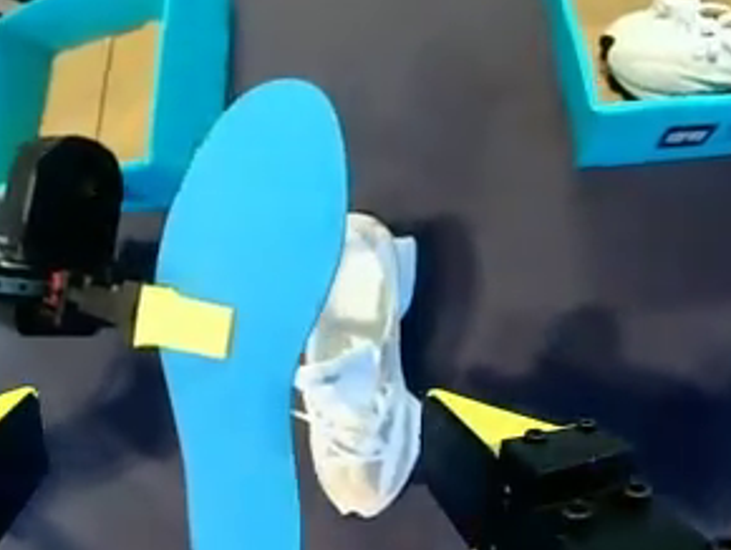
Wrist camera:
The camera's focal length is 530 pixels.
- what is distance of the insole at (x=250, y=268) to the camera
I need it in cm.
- 22.3 centimeters
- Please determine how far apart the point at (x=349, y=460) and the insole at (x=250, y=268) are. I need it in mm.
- 287 millimeters
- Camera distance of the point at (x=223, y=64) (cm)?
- 62.0 centimeters
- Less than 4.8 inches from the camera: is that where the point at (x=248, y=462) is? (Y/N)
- N
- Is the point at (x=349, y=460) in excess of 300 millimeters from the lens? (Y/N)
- Y
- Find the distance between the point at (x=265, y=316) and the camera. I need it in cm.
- 21.8 centimeters
